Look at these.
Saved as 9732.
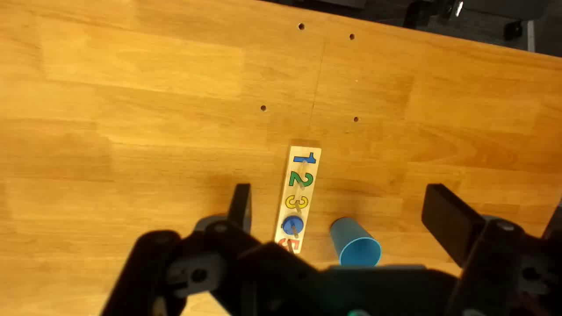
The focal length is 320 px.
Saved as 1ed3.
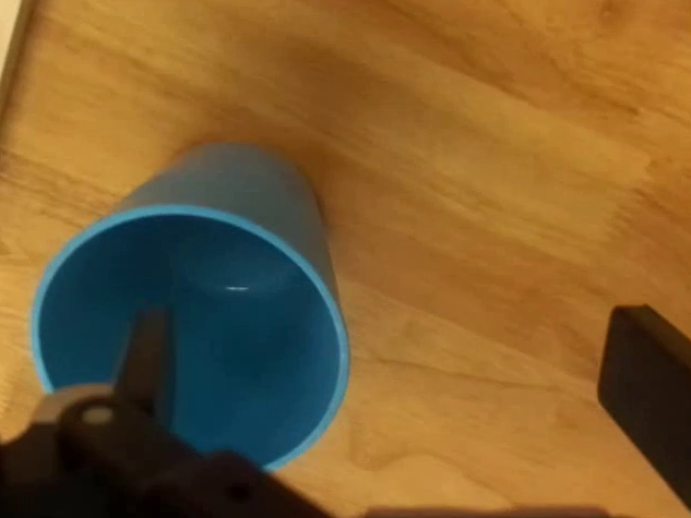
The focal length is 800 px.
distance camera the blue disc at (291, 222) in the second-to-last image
578 millimetres
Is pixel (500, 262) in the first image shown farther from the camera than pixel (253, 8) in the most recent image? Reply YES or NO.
NO
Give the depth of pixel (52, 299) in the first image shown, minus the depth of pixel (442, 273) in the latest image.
303 millimetres
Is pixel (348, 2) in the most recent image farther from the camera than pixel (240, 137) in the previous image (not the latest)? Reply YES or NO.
NO
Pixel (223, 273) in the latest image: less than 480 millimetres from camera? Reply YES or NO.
YES
